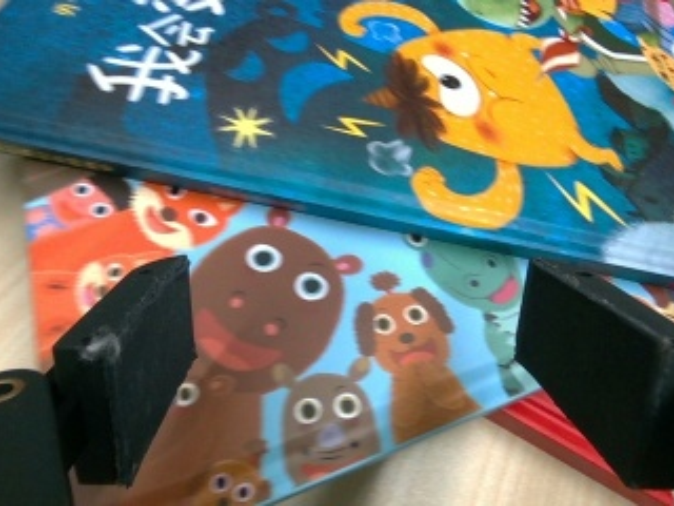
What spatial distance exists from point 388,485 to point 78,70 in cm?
16.3

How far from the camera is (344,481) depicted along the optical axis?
0.13m

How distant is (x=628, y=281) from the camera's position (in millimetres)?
141

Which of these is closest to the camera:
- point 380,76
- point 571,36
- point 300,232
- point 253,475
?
point 253,475

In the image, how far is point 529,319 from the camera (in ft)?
0.31

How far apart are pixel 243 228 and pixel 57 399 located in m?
0.08

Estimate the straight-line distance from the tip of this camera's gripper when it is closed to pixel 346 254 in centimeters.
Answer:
2.4

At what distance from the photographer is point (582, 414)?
79 mm

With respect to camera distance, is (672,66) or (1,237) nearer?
(1,237)

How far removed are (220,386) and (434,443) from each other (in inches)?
2.93

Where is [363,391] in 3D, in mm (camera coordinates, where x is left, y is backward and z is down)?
(-6, -115, 35)

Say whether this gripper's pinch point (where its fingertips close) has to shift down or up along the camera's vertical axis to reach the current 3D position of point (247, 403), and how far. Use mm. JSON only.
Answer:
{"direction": "down", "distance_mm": 28}

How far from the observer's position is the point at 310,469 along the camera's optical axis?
103mm

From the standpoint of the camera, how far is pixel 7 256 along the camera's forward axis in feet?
0.49

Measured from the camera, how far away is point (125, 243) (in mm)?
126

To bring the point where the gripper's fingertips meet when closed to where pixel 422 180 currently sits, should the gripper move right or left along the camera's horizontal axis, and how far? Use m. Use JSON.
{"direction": "right", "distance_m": 0.023}

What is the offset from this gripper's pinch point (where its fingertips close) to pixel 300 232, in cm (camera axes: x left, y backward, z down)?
(1.5, -2.4, -1.4)

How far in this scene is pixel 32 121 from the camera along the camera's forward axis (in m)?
0.13

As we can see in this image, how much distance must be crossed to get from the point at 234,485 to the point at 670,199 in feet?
0.56

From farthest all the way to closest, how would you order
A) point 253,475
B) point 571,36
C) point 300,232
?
point 571,36, point 300,232, point 253,475

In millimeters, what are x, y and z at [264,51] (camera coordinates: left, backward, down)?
(27, -170, -75)

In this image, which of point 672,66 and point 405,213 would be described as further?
point 672,66

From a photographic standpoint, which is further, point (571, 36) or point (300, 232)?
point (571, 36)

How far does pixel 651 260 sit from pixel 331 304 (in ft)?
0.32

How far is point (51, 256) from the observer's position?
4.71 inches

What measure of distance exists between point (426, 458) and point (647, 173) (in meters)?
0.13

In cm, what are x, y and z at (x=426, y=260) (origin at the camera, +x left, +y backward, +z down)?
(-2.7, -14.0, 0.2)
